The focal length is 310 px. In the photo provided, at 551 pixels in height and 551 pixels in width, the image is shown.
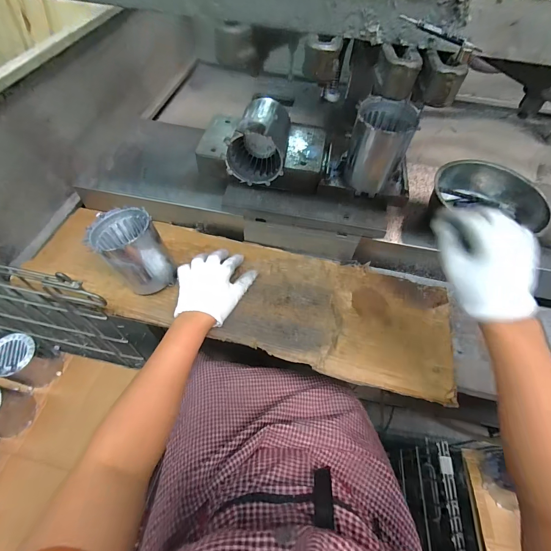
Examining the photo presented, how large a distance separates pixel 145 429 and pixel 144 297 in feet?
0.729

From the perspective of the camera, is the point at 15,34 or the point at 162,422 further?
the point at 15,34

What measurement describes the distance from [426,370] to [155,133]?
27.83 inches

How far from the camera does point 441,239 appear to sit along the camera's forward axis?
1.162ft

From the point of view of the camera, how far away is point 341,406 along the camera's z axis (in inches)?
23.71

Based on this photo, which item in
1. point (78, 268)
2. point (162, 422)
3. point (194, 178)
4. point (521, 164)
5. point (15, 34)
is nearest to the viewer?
point (162, 422)

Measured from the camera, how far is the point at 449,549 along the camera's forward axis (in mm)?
630

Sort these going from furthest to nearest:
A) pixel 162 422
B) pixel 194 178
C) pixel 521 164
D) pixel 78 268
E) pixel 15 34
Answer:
pixel 15 34, pixel 521 164, pixel 194 178, pixel 78 268, pixel 162 422

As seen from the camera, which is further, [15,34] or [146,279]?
[15,34]

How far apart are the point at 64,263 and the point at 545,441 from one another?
0.710 metres

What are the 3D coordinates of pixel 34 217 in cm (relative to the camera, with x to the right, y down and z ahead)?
(-47.9, -11.5, 60.8)

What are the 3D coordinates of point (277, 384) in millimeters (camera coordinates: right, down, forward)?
(5, 239, 667)

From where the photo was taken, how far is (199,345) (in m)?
0.440

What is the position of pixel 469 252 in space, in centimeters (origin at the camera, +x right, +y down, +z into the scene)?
(21.1, -2.5, 33.2)

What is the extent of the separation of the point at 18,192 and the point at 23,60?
0.217 metres

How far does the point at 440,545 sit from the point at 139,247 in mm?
843

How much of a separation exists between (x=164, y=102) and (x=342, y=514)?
1.073 meters

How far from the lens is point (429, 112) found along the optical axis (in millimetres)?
1084

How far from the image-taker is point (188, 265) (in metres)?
0.519

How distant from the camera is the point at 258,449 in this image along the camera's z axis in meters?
0.506

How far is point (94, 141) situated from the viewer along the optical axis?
0.681m

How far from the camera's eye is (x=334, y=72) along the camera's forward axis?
272 mm

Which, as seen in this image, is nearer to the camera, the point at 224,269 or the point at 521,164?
the point at 224,269
